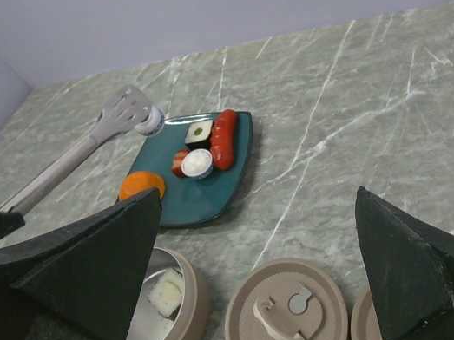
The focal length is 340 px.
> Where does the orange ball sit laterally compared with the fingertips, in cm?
left 16.9
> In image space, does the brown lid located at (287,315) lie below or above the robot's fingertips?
Below.
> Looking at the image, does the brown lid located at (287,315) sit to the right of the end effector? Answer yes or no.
Yes.
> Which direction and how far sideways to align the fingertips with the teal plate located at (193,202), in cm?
left 9.1
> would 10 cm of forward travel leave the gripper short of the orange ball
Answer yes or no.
Yes.
